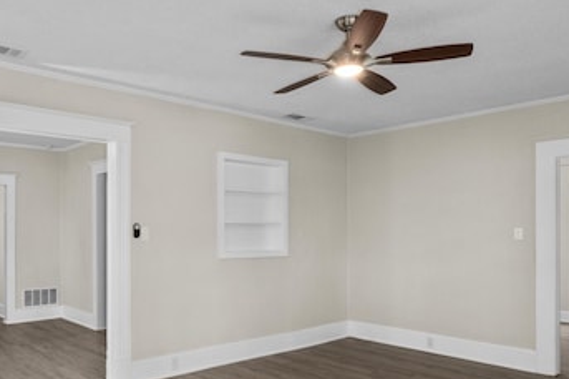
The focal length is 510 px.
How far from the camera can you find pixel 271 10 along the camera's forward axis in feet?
9.91

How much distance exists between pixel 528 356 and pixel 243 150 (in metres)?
3.51

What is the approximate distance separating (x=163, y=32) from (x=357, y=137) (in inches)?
155

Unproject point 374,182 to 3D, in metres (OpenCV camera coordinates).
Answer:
(1.07, -0.07, 6.58)

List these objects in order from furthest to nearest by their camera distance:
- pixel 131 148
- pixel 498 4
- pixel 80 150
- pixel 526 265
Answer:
pixel 80 150 > pixel 526 265 > pixel 131 148 > pixel 498 4

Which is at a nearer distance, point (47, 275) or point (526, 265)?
point (526, 265)

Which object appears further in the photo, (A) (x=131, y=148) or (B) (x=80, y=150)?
(B) (x=80, y=150)

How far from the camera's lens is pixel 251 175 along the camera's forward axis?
5.79m

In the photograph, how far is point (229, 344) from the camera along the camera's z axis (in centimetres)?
509

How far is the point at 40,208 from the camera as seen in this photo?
7093 millimetres

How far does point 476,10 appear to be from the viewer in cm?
318

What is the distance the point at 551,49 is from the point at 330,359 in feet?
11.2

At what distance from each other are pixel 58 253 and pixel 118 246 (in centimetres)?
360

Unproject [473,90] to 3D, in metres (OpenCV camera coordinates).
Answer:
(1.66, -0.87, 4.94)

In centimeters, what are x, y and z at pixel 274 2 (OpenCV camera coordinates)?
(-8, -102, 292)

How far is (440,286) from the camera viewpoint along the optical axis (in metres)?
5.93

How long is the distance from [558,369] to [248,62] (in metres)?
4.16

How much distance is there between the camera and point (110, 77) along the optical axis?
13.4 ft

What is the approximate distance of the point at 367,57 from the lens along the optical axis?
10.2 ft

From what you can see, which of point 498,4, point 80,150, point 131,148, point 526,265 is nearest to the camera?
point 498,4

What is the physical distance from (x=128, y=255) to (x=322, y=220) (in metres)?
2.78

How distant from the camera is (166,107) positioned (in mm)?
4743

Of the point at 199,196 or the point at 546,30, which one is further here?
the point at 199,196
